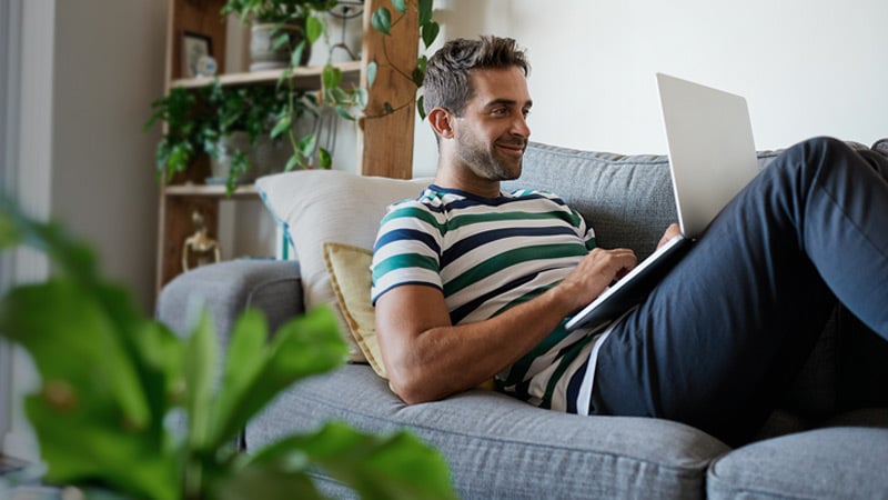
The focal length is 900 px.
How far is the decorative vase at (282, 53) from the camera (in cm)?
281.8
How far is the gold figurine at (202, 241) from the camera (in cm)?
302.1
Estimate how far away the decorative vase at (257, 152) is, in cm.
290.8
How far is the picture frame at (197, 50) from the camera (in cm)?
300.4
